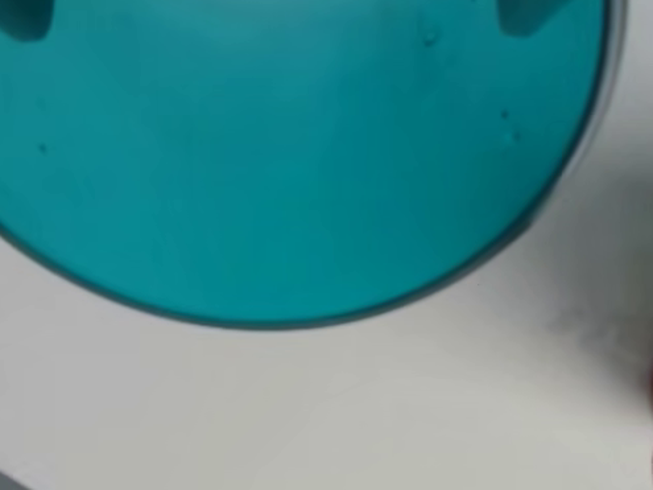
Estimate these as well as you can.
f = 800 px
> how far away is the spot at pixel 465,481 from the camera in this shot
11.0 inches
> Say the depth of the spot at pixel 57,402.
11.1 inches
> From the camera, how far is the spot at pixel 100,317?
10.1 inches
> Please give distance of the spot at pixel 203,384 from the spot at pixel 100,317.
1.6 inches
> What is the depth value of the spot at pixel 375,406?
10.4 inches
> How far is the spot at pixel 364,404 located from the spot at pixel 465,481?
1.9 inches
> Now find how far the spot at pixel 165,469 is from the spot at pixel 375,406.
3.4 inches
